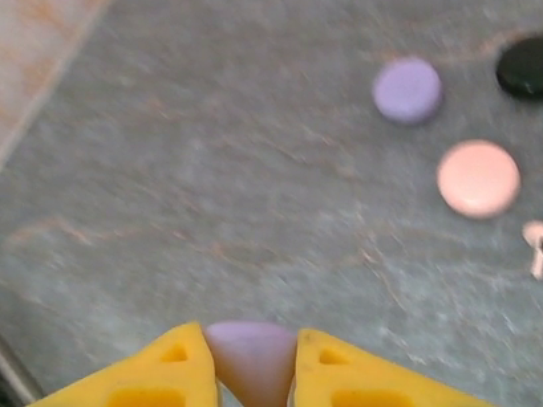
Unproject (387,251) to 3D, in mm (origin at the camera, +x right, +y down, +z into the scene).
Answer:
(80, 33, 366)

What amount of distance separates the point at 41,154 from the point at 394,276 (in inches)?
16.55

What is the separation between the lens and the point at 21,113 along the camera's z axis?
68.6 cm

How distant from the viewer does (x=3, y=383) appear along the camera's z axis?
0.465 metres

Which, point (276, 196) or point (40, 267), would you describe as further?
point (40, 267)

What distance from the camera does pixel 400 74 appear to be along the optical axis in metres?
0.382

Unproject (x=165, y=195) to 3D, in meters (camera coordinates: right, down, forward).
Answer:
(-0.097, -0.008, 0.473)

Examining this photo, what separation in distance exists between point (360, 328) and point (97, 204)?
0.289 metres

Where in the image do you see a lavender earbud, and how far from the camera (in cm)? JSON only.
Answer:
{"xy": [250, 355], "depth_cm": 8.5}

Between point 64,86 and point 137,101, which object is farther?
point 64,86

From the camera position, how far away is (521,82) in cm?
34.1

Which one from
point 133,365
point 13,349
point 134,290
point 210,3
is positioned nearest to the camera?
point 133,365

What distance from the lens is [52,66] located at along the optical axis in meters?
0.690

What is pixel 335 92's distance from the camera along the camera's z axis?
42.6cm

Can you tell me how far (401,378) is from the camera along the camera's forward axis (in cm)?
7.5

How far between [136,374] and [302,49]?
0.417m

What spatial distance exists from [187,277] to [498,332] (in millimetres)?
235

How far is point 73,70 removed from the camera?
1.975 ft

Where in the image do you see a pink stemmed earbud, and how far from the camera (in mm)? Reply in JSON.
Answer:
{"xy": [538, 245], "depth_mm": 317}
